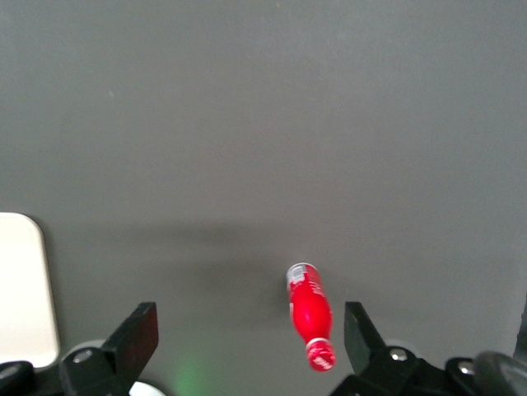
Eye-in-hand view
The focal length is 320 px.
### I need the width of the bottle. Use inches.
1.9 inches

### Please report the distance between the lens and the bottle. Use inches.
15.3 inches

